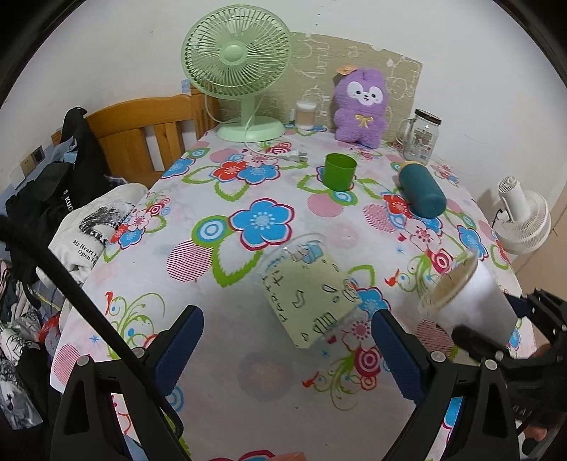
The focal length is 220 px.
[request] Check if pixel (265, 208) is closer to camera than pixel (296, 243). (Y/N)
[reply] N
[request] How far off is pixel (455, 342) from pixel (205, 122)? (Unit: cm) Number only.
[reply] 70.9
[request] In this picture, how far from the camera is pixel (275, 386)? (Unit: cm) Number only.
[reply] 15.5
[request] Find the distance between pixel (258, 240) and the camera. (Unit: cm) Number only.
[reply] 26.0
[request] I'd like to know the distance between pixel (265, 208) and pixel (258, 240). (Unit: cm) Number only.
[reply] 6.0
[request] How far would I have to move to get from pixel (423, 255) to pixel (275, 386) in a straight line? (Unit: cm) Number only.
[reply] 24.8
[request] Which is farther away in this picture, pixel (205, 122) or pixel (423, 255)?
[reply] pixel (205, 122)
